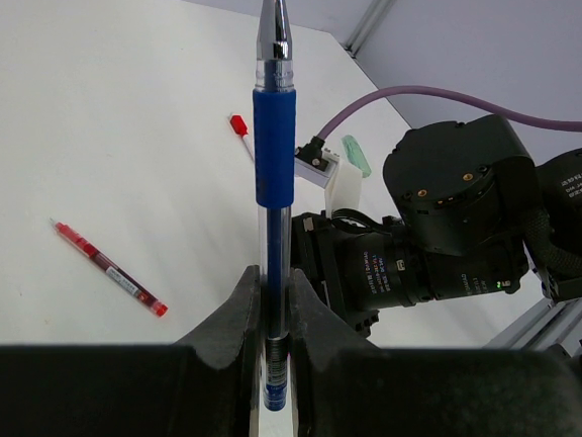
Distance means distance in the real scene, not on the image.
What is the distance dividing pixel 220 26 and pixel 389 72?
1.401ft

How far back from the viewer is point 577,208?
214mm

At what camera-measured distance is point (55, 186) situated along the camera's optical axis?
344 millimetres

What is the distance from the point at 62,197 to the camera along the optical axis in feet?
1.119

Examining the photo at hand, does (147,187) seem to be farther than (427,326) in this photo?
No

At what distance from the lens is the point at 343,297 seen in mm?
268

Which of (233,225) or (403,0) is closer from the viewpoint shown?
(233,225)

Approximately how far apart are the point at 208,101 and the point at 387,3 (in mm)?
588

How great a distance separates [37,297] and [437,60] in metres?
0.844

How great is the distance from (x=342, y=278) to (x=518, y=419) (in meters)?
0.244

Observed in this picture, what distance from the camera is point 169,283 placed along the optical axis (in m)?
0.339

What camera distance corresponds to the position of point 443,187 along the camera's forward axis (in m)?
0.193

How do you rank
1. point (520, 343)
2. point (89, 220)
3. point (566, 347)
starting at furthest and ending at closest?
point (566, 347) > point (520, 343) > point (89, 220)

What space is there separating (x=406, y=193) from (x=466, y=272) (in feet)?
0.255

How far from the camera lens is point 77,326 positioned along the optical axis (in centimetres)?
28.3

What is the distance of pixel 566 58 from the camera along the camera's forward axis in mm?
678

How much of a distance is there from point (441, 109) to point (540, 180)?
0.672 metres

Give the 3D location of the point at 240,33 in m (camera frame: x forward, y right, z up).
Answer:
(0.704, -0.089, 0.328)

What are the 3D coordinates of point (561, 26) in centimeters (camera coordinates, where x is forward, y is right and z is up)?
(67.8, 45.8, 32.5)

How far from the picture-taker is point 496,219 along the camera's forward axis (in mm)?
211

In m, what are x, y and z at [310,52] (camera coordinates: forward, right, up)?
(0.800, 0.039, 0.335)

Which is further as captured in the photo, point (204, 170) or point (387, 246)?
point (204, 170)

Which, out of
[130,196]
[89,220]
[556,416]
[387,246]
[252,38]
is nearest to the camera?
[556,416]
